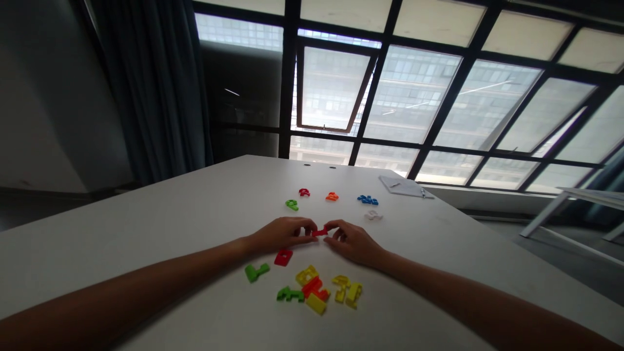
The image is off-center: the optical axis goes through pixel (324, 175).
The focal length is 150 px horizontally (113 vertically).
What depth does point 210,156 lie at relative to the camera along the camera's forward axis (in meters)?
1.730

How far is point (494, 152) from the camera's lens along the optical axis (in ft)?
6.215

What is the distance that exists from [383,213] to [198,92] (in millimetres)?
1879

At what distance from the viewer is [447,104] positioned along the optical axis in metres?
1.533

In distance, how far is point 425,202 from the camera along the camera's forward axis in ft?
2.200

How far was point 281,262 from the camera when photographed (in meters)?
0.301

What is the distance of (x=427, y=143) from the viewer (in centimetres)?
171.9

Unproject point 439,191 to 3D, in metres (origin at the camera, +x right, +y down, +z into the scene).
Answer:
(1.466, 0.273, 1.940)

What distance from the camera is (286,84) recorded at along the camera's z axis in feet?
4.654

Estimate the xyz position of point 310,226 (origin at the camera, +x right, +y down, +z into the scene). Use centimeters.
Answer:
(-3.4, 15.7, 35.4)

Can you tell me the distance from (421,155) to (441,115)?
1.885ft

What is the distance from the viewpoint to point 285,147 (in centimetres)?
170.6

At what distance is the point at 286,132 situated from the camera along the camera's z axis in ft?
5.378

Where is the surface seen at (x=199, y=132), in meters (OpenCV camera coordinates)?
(-1.225, -0.563, 1.491)
